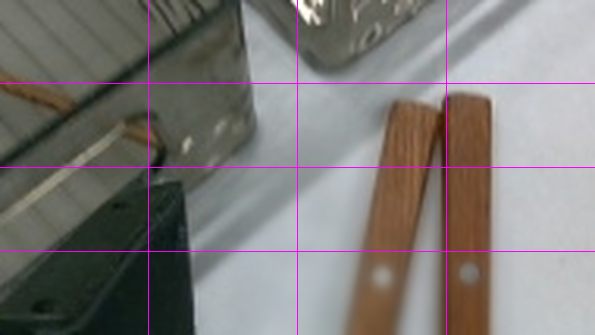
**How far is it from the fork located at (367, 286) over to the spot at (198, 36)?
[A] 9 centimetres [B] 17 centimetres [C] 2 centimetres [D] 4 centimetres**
A

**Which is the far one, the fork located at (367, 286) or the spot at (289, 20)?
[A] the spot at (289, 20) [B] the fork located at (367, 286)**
A

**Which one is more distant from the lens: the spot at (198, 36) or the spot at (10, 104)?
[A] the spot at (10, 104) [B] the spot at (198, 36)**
A

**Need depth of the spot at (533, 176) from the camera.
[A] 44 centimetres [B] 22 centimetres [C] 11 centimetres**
B

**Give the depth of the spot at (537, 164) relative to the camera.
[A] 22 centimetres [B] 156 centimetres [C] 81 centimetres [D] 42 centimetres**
A

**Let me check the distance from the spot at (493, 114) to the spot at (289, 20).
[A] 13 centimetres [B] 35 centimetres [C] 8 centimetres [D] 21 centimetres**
C

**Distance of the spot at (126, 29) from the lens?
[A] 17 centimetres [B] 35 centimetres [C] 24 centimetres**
C

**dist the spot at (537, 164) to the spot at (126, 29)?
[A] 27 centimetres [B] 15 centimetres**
B

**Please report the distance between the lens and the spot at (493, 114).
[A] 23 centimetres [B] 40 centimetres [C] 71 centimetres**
A

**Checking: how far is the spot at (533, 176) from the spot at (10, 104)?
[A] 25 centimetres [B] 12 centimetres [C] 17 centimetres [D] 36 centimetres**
C

